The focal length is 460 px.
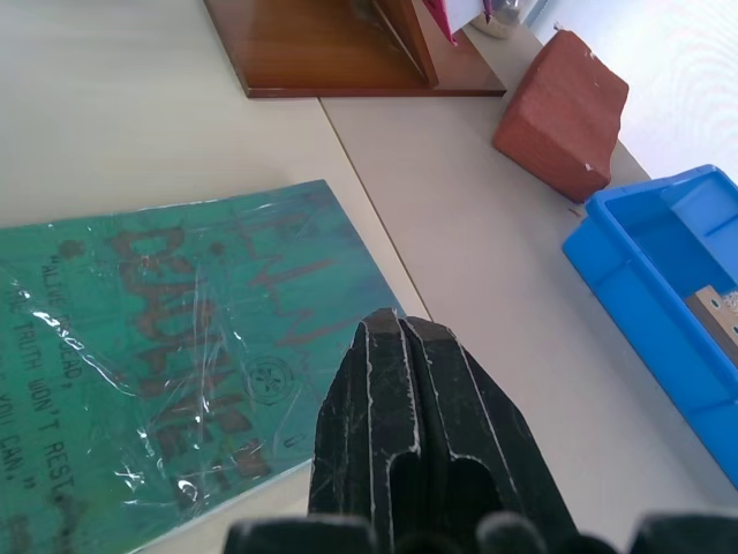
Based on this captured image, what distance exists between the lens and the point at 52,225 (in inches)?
9.42

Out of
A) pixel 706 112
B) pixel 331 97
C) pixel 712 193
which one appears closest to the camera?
pixel 331 97

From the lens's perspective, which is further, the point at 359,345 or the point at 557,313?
the point at 557,313

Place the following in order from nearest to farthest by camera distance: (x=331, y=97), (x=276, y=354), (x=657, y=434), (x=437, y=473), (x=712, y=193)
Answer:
(x=437, y=473) → (x=276, y=354) → (x=657, y=434) → (x=331, y=97) → (x=712, y=193)

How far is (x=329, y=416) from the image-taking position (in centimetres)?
6.5

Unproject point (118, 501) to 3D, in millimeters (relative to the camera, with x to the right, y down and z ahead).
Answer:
(-98, 89, 179)

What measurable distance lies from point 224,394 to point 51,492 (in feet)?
0.244

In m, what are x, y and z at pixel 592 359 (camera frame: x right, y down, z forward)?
(0.178, 0.064, 0.352)

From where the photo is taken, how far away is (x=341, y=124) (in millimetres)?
391

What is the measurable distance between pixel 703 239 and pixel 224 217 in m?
0.486

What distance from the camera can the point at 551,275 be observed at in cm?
38.7

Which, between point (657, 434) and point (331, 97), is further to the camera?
point (331, 97)

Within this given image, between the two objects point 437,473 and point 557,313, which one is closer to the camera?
point 437,473

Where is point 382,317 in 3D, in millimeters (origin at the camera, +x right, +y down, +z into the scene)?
(3, 7, 83)

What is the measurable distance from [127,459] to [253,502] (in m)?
0.064

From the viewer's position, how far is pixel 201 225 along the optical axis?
26.9cm

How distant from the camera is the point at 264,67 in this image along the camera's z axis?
0.381 metres

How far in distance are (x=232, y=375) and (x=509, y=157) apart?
0.353 metres

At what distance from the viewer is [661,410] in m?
0.349

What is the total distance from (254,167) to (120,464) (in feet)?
0.717

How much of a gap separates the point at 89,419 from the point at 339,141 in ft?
0.897

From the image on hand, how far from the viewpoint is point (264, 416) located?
21.7 centimetres

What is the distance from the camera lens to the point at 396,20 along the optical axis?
0.449 meters
